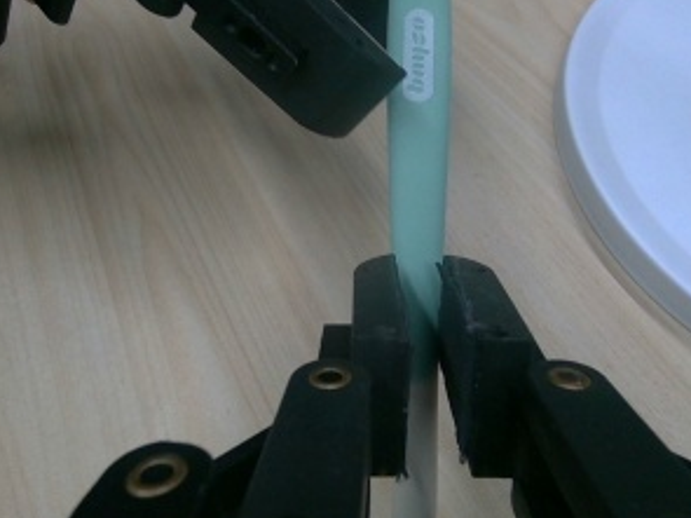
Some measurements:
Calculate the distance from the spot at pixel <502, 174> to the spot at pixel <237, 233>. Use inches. 3.7 in.
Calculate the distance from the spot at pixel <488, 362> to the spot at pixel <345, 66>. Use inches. 2.3 in.
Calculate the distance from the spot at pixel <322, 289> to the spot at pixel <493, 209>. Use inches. 2.5 in.
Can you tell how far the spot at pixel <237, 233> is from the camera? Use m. 0.175 m.
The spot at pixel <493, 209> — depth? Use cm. 17.2 cm.
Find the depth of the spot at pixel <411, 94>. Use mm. 96 mm.
